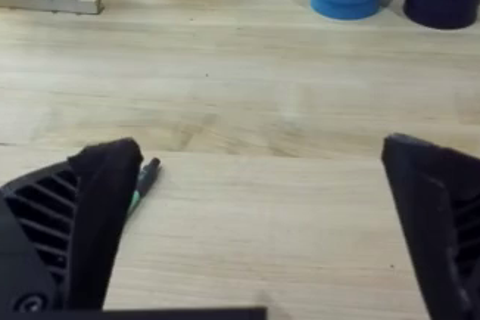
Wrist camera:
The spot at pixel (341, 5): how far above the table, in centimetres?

1.6cm

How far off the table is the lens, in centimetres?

28.3cm

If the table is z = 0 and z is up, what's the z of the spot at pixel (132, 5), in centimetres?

0.0cm

